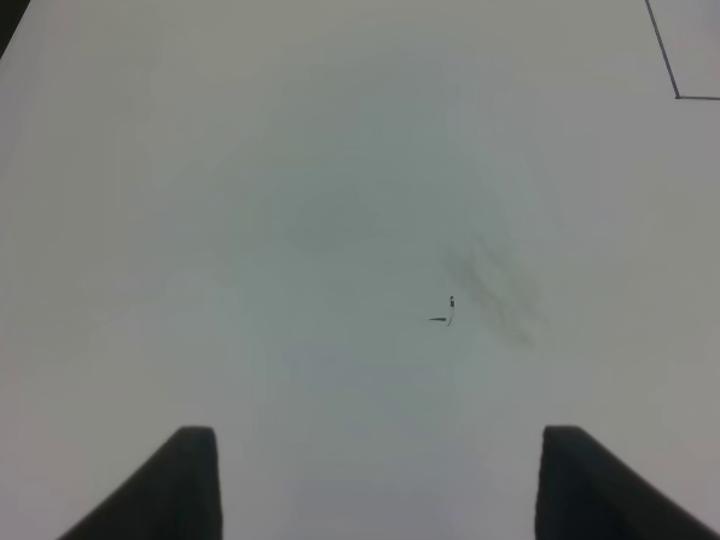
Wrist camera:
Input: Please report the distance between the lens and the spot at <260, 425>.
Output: 0.387 m
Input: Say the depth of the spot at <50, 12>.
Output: 0.603 m
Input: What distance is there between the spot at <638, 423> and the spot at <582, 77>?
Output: 0.288 m
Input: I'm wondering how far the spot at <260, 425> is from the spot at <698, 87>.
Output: 0.414 m
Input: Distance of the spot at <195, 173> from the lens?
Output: 0.494 m
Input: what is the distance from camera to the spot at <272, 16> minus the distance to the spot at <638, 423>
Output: 0.214 m
